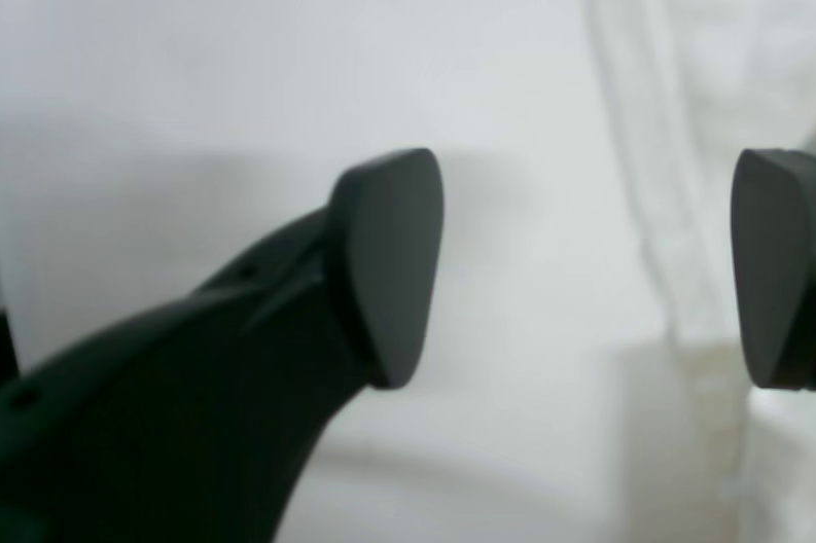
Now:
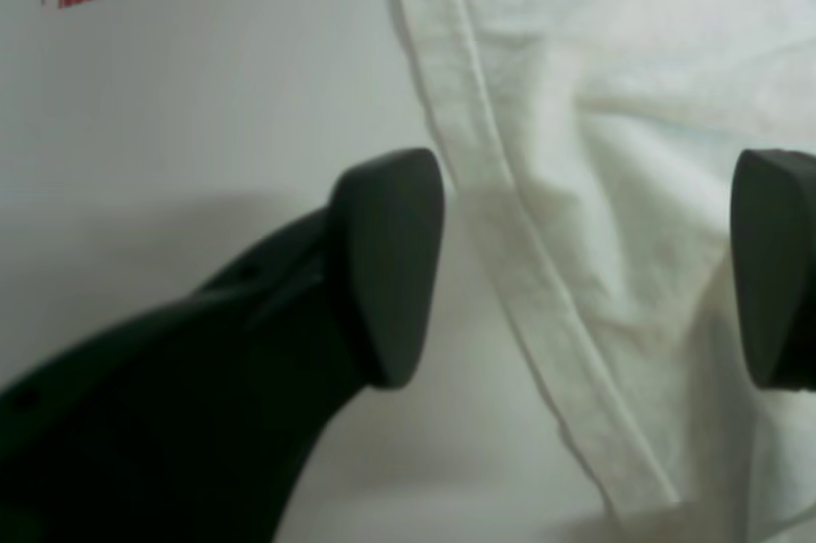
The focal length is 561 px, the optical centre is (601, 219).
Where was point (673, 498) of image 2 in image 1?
hidden
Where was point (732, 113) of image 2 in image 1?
out of view
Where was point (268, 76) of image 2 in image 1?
out of view
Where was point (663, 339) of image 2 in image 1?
hidden
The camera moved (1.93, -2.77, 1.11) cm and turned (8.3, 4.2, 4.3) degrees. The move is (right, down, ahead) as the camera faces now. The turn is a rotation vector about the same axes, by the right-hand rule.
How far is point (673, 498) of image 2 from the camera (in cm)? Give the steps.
Match in image 1: hidden, so can't triangulate
Depth by eye ≈ 16.3 cm
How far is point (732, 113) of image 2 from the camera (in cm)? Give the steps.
Match in image 1: out of view, so can't triangulate
Depth by eye ≈ 16.3 cm
